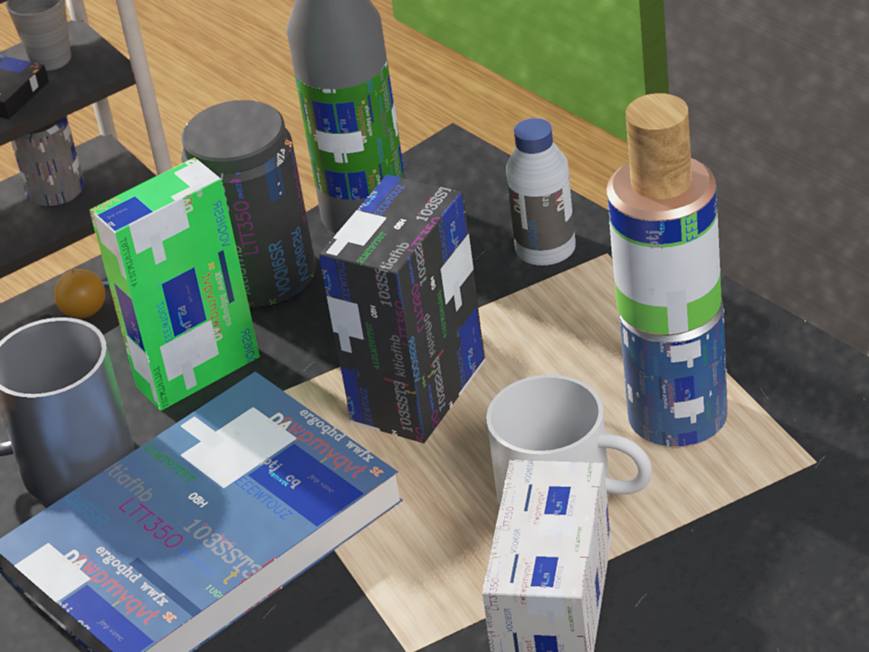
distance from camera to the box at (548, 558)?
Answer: 5.0 feet
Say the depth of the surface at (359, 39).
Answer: 5.9 feet
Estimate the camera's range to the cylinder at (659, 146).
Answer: 5.0 feet
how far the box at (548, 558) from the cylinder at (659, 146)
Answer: 0.9 feet
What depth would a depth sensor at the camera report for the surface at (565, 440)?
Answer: 5.5 feet
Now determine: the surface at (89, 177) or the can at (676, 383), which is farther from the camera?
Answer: the surface at (89, 177)
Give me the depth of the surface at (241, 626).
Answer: 5.3 feet
